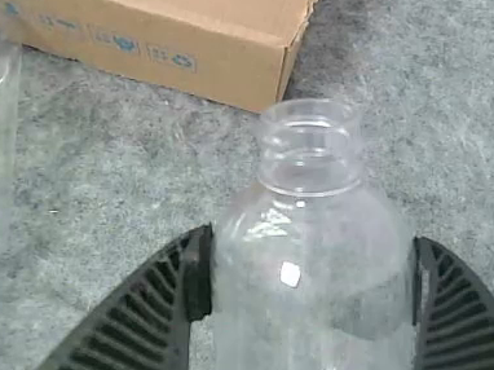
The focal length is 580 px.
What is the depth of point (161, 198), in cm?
23.2
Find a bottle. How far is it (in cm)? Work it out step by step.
Location: (313, 265)
Opposite edges: (214, 283), (413, 283)
Apparent size = 413 - 214 = 199 px
Real size ≈ 4.6 cm
Depth = focal length * real size / apparent size = 580 * 4.6 / 199 = 13.4 cm
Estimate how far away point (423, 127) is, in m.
0.26
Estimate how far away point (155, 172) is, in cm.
23.6
